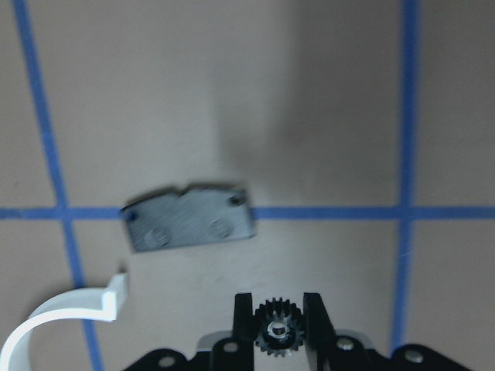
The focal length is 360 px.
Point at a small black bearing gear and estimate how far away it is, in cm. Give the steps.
Pixel: (279, 317)
Edge pixels: (278, 300), (280, 355)
Span in the image = √((280 - 278)² + (355 - 300)²) = 55 px
Actual span ≈ 2.2 cm
Distance = focal length × actual span / span in the image = 360 × 2.2 / 55 = 14.4 cm
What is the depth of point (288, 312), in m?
0.147
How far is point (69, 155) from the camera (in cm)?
24.9
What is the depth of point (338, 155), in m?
0.237
